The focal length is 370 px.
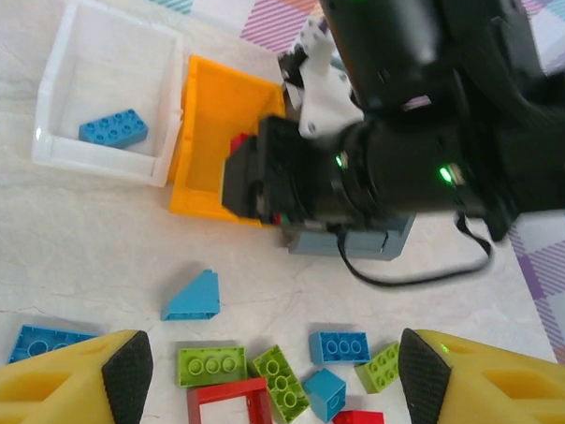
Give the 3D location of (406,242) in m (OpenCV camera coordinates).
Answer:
(0.187, 0.046, 0.558)

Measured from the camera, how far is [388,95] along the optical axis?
160mm

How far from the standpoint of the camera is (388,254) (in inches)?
18.07

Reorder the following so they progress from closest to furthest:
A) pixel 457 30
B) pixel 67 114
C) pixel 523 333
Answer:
pixel 457 30, pixel 67 114, pixel 523 333

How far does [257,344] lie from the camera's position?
14.61 inches

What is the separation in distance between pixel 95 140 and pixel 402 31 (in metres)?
0.32

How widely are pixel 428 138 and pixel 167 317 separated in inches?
10.79

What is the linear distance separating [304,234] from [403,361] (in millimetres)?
302

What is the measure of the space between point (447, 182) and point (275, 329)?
0.28 meters

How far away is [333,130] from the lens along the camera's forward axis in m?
0.23

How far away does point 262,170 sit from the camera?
0.715 feet

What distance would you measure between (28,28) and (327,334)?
48.7 cm

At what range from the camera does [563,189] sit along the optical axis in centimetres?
12.3

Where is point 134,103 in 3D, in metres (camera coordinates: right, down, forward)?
(-0.179, -0.131, 0.435)

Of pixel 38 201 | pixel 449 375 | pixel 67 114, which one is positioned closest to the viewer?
pixel 449 375

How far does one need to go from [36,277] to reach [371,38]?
0.32m

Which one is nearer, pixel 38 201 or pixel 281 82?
pixel 38 201

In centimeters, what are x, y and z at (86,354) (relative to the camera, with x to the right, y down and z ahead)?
(-4.1, 2.9, 7.4)

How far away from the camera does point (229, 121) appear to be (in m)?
0.48

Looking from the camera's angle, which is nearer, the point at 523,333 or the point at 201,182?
the point at 201,182

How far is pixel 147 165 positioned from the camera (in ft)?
1.18

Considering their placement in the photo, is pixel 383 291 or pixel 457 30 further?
pixel 383 291

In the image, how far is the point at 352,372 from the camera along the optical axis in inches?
16.10
